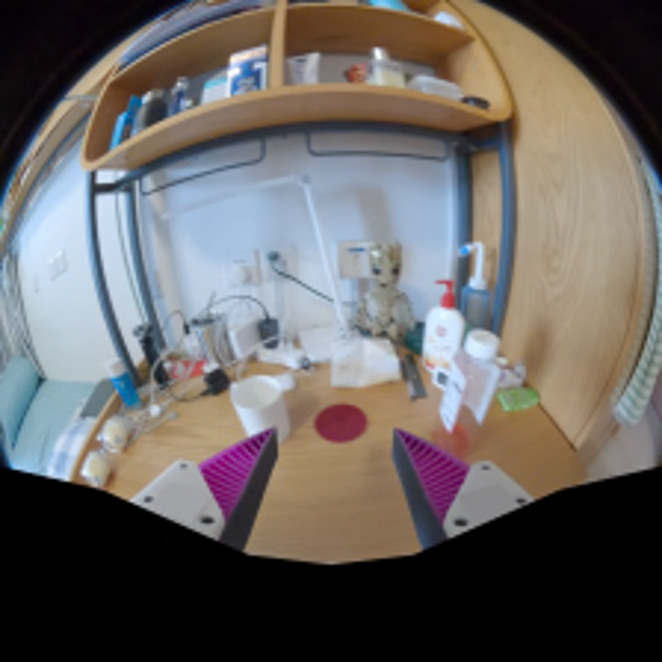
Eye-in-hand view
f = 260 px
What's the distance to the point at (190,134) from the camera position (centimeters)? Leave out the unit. 29.5
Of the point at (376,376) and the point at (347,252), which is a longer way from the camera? point at (347,252)
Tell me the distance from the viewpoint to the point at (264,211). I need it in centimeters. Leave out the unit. 53.4
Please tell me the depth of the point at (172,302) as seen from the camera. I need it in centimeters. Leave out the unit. 60.2
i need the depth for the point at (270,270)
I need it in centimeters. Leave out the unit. 59.3
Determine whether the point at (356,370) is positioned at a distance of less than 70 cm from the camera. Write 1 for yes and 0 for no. 1
